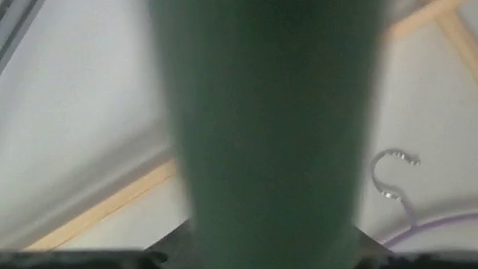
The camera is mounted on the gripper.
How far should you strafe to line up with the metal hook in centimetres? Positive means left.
-12.2
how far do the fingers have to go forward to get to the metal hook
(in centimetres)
15.6
